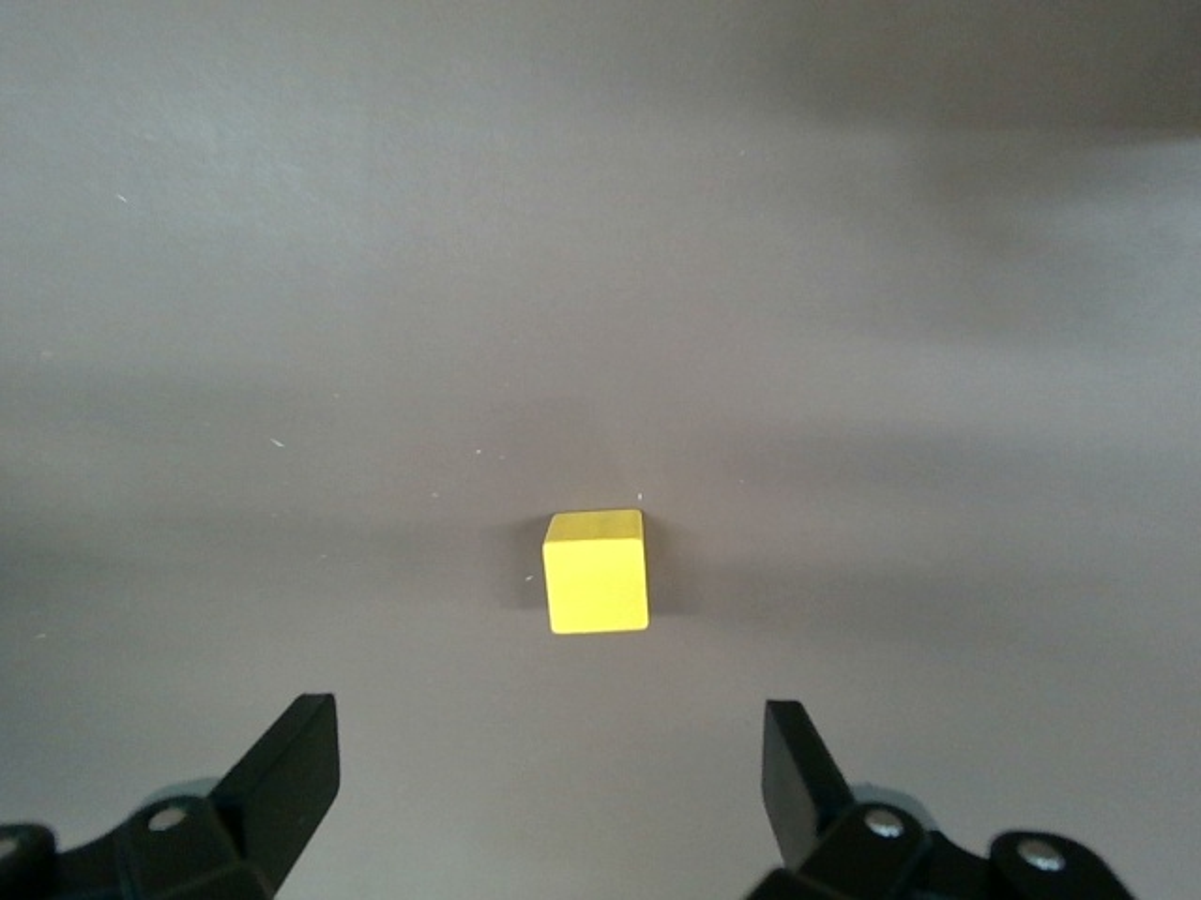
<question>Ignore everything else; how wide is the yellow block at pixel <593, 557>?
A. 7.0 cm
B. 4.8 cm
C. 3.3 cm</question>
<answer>B. 4.8 cm</answer>
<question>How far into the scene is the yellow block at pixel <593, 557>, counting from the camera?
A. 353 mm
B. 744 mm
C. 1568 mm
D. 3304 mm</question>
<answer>A. 353 mm</answer>
